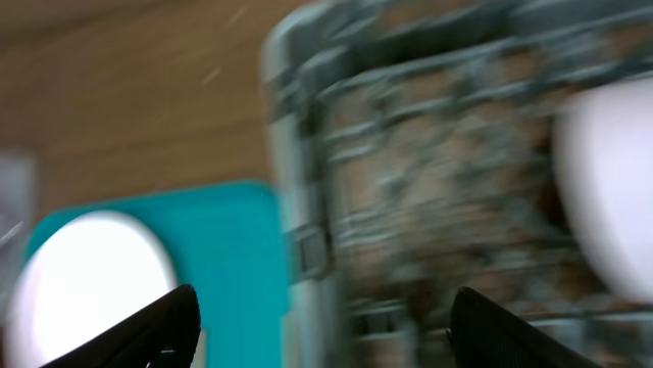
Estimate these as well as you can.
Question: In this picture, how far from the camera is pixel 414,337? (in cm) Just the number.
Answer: 24.3

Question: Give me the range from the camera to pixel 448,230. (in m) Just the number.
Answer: 0.247

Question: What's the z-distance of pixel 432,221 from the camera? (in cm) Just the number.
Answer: 25.1

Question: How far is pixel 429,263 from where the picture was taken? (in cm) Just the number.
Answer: 24.8

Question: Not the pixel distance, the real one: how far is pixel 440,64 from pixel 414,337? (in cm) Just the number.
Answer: 20.9

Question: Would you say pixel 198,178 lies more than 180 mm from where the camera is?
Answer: Yep

